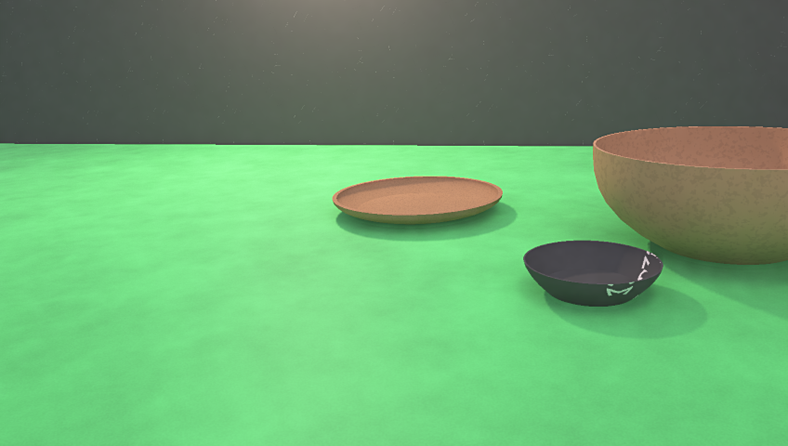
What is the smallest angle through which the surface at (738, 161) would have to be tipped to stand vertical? Around 17°.
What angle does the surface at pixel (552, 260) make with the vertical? Around 38°.
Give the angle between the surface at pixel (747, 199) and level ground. Around 83°.
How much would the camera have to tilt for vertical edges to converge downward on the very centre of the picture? Around 74°.
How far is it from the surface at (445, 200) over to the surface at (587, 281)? Around 8.5 inches.
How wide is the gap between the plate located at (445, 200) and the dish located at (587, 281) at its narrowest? Around 4.1 inches.
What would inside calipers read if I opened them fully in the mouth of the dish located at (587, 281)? Around 2.8 inches.
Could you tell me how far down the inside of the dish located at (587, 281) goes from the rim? Around 0.6 inches.
